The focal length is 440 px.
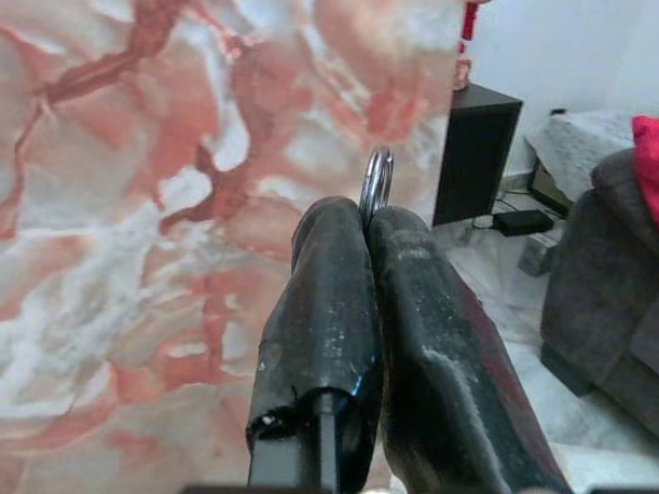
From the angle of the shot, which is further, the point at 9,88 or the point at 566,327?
the point at 566,327

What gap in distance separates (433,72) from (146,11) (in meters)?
0.17

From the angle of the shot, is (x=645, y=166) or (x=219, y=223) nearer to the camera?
(x=219, y=223)

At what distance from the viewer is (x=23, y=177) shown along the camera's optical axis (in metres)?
0.20

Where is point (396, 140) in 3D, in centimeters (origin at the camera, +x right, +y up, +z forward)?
(4.3, 6.9, 27.9)

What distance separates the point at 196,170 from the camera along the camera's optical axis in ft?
0.76

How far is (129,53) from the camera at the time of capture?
0.19 metres

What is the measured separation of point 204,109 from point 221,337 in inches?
5.91

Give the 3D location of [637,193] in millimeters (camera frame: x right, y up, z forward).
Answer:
(573, 100, 808)

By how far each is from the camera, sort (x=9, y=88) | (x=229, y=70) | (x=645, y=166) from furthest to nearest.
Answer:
(x=645, y=166)
(x=229, y=70)
(x=9, y=88)

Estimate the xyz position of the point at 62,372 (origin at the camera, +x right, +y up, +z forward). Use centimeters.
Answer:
(-15.9, -7.4, 25.5)

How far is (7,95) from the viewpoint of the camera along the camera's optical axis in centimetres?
18.1

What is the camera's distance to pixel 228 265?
26.8 centimetres

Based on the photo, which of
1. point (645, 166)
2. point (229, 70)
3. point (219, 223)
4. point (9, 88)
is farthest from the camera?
point (645, 166)

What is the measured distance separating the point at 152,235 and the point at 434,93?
0.19 meters

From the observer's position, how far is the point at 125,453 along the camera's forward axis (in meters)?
0.31

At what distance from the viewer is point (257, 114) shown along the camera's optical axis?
0.759ft

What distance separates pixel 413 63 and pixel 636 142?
29.30 inches

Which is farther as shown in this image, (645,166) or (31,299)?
(645,166)

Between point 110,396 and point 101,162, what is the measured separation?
0.513 ft

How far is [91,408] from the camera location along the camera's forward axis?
0.28 m

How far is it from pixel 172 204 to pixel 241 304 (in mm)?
84

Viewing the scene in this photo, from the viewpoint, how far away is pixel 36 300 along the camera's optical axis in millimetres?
227
